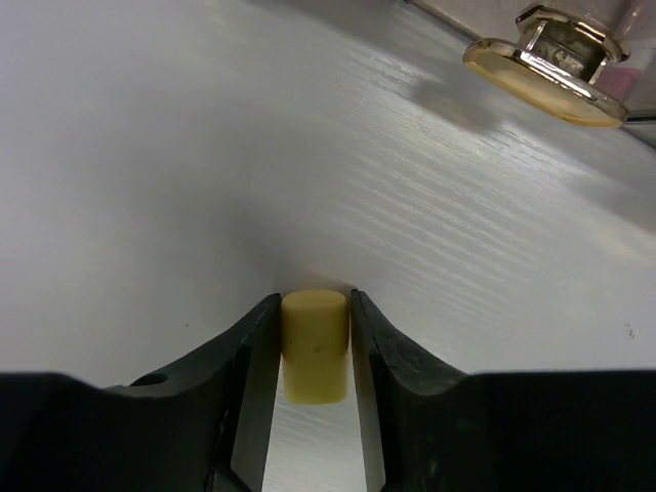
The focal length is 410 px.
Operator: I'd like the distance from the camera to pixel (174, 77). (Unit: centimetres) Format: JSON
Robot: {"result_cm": 13.1}
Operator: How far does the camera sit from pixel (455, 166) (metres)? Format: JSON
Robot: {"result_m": 0.140}
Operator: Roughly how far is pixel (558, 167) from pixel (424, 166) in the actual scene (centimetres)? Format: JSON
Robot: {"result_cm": 4.7}
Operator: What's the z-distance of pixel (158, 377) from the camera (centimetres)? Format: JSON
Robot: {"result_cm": 7.5}
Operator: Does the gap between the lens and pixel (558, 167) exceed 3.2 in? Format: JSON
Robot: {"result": true}
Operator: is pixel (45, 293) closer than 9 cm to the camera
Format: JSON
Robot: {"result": false}
